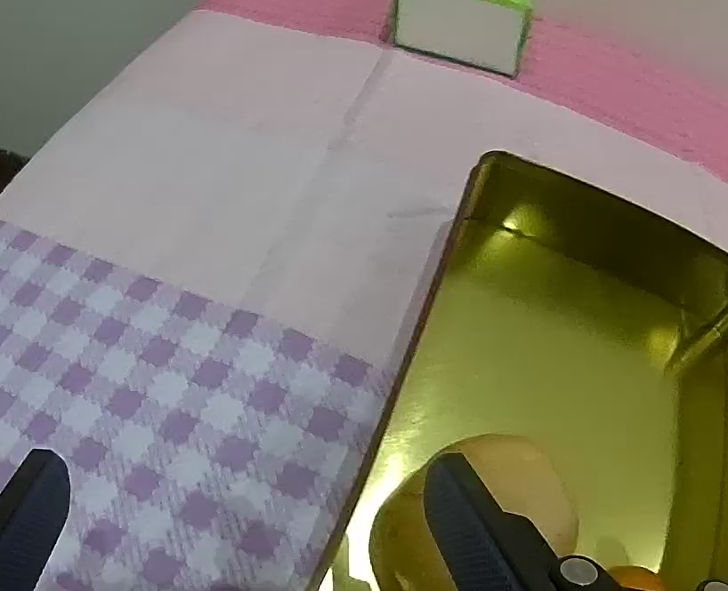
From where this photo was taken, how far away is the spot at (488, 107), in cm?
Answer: 34.6 centimetres
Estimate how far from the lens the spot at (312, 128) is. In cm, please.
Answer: 30.8 centimetres
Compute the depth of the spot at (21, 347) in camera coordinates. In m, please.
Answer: 0.206 metres
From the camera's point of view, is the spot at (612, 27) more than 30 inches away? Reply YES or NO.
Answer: NO
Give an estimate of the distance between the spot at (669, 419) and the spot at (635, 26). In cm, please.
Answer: 36.8 centimetres
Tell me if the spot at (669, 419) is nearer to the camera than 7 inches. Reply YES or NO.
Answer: NO
